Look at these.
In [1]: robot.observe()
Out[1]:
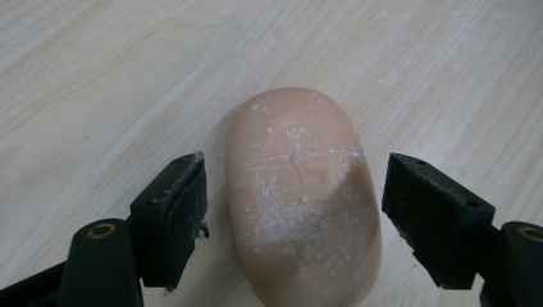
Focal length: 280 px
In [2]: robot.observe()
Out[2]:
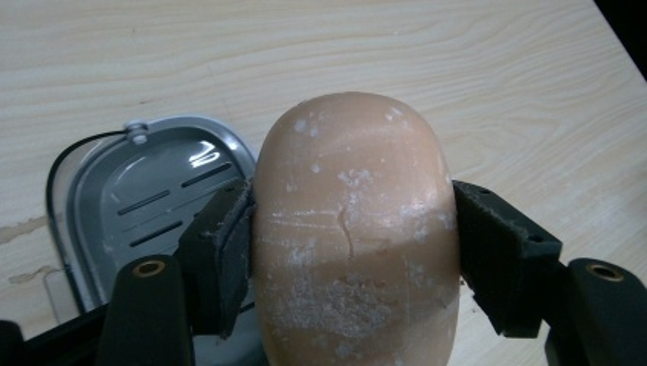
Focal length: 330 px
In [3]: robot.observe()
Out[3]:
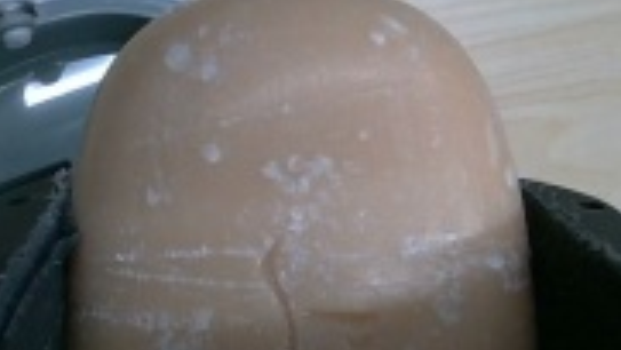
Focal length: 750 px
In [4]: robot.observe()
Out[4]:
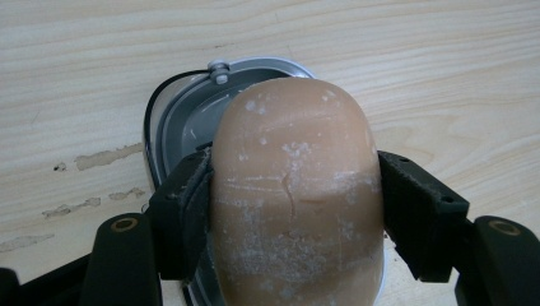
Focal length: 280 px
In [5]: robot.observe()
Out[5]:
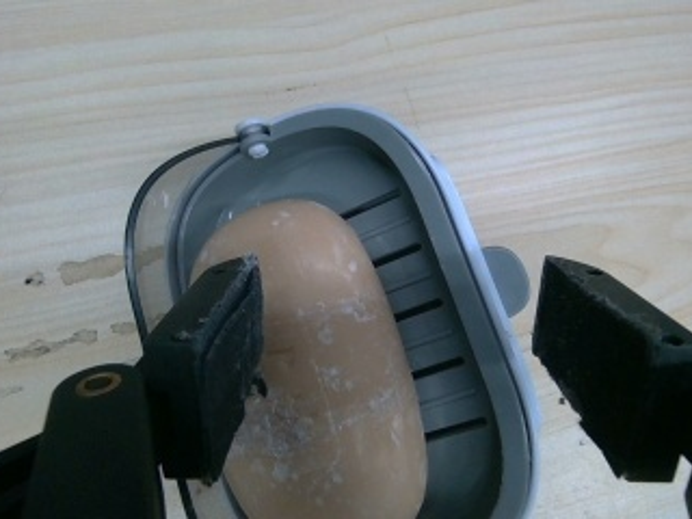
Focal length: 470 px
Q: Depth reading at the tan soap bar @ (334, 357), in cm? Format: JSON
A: {"estimate_cm": 10.8}
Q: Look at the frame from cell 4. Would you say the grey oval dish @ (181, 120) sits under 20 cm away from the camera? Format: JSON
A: {"estimate": true}
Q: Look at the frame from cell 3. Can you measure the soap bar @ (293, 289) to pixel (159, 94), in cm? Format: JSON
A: {"estimate_cm": 2.8}
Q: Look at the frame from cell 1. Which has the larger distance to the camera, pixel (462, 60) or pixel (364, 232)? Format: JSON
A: {"estimate": "pixel (462, 60)"}
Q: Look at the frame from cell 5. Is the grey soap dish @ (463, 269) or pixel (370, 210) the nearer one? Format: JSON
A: {"estimate": "grey soap dish @ (463, 269)"}
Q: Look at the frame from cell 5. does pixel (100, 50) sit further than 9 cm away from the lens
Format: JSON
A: {"estimate": true}
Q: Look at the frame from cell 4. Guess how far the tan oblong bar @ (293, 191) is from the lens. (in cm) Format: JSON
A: {"estimate_cm": 7.9}
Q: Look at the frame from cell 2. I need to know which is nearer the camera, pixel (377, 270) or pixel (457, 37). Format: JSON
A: {"estimate": "pixel (377, 270)"}
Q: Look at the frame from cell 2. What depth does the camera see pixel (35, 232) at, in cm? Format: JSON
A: {"estimate_cm": 16.4}
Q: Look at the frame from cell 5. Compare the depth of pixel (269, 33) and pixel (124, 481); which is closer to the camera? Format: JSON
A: {"estimate": "pixel (124, 481)"}
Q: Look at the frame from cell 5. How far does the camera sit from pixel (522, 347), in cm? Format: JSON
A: {"estimate_cm": 17.7}
